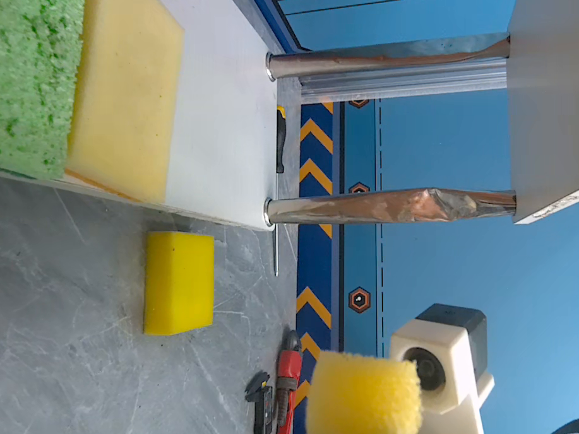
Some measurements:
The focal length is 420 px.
Prompt: Pixel x=511, y=388 is how far from the camera?
Response: It's about 0.691 meters away.

Prompt: Check which of pixel x=194, y=397 and pixel x=125, y=400 is farther from the camera.
Response: Looks like pixel x=194, y=397.

Prompt: Not the pixel distance, the real one: how far is pixel x=181, y=307 from pixel x=125, y=400?
Response: Around 0.079 meters.

Prompt: Would you say pixel x=351, y=261 or pixel x=125, y=267 is farther from the camera?
Response: Pixel x=351, y=261 is more distant.

Prompt: For the log: distance between pixel x=511, y=388 and pixel x=125, y=267?
Response: Around 0.659 meters.

Prompt: What is the distance between the camera and pixel x=205, y=30?
Response: Its depth is about 0.374 meters.

Prompt: In this picture, how far from the camera is pixel x=181, y=307?
Response: 0.399 meters.

